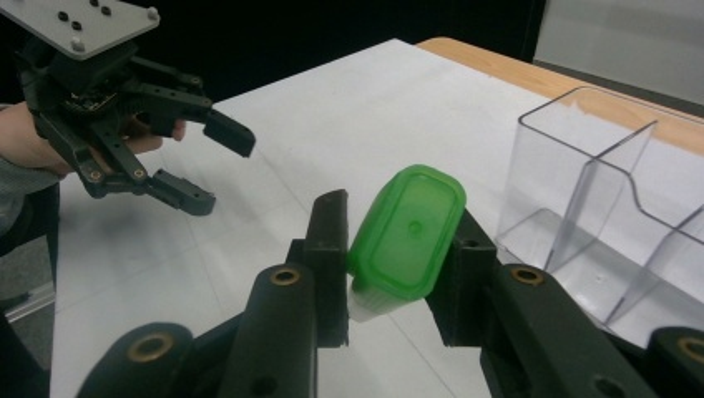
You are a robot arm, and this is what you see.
The green flip cap at (407, 232) is it farther from camera than point (347, 17)? (yes/no) Answer: no
Point (117, 77) is it farther from camera than point (278, 289)? (yes/no) Answer: yes
Point (547, 65) is it farther from camera than point (298, 38)? (yes/no) Answer: yes
Point (251, 276) is it farther from camera than point (628, 161)? (yes/no) Answer: yes
Roughly how far is the green flip cap at (407, 232) from point (117, 77) in the actual scene in inches? Answer: 10.0in
